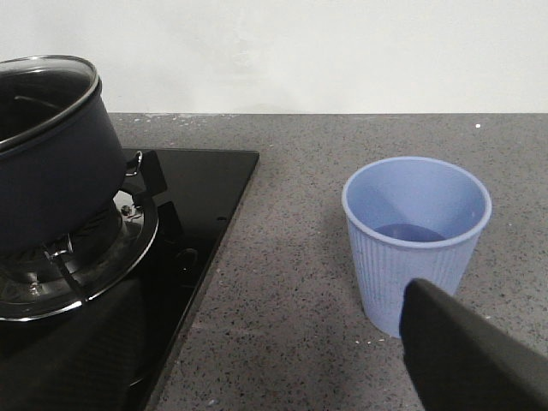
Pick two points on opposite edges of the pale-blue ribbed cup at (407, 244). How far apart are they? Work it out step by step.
True span ≈ 7.5 cm
Opposite edges: (352, 255), (481, 230)
Apparent span = √((481 - 352)² + (255 - 230)²) = 131 px
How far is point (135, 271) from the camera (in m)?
0.365
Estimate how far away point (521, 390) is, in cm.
6.8
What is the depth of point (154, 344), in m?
0.307
